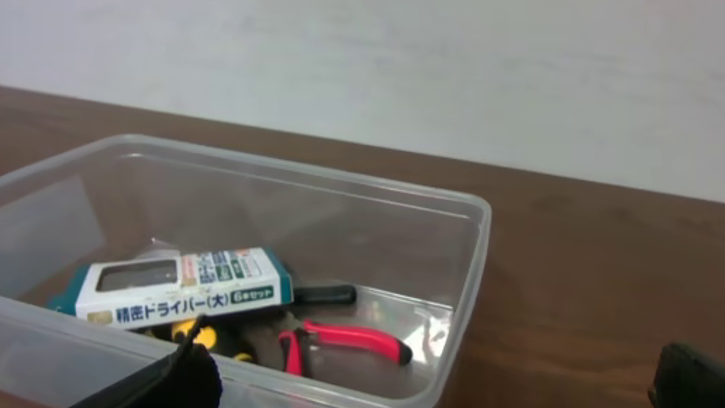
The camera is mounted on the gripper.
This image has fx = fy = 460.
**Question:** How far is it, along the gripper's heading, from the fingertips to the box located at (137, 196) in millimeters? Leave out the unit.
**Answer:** 284

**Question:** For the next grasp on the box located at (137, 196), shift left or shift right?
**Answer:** left

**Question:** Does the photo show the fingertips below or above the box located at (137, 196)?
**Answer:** below

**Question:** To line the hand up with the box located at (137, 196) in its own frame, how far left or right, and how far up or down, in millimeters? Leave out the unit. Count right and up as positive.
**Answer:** -253, -75

